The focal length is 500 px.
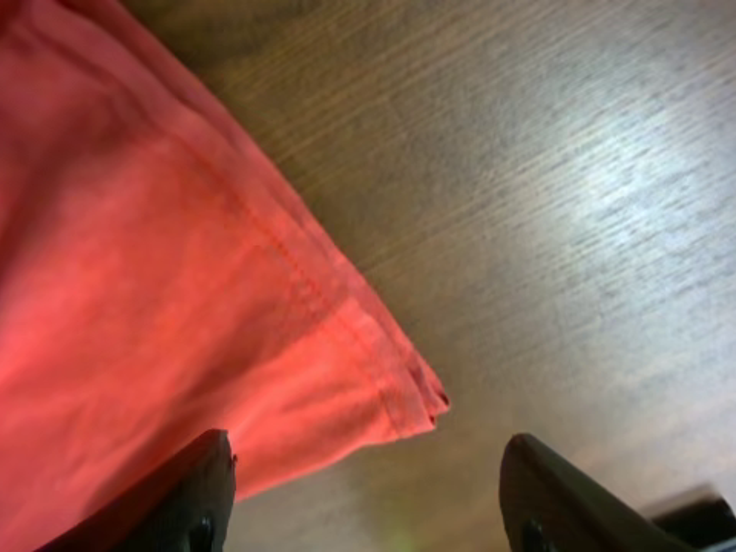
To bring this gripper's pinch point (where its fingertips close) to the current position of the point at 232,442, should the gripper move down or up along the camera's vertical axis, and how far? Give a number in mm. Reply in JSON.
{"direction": "down", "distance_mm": 32}

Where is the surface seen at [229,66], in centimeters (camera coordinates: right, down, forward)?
(-3.6, -5.5, 12.9)

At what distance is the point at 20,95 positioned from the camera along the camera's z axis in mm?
127

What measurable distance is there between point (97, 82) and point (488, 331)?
15.0cm

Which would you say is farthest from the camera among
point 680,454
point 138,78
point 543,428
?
point 680,454

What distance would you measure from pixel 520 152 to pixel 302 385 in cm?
11.2

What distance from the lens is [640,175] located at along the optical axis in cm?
15.9

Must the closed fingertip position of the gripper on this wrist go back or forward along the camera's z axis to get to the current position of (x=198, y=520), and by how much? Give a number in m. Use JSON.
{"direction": "back", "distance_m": 0.018}

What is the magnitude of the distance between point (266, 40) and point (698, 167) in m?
0.140

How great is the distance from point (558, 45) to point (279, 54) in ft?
0.247

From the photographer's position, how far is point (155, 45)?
12.4 centimetres

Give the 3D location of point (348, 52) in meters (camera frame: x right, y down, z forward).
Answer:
(-0.005, -0.059, 0.130)

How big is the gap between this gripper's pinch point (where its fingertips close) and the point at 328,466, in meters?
0.140

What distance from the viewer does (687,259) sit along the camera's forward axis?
7.10 inches

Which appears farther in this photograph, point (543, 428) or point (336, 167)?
point (543, 428)

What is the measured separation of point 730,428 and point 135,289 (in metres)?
0.274

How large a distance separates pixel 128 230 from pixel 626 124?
6.08 inches

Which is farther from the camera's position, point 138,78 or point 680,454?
point 680,454

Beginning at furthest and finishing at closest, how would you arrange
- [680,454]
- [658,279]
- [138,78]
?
[680,454]
[658,279]
[138,78]

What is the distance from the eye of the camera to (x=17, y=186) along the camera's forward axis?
140mm

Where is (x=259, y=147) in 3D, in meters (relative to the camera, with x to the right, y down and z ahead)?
(-0.031, -0.037, 0.142)

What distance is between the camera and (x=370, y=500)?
24.1 cm

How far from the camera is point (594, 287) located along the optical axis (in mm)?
183

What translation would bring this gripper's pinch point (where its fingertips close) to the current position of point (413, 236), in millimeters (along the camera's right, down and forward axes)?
(15, -47, 68)

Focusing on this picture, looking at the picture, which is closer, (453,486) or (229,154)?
(229,154)

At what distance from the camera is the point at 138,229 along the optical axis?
0.151 metres

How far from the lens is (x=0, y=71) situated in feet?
0.406
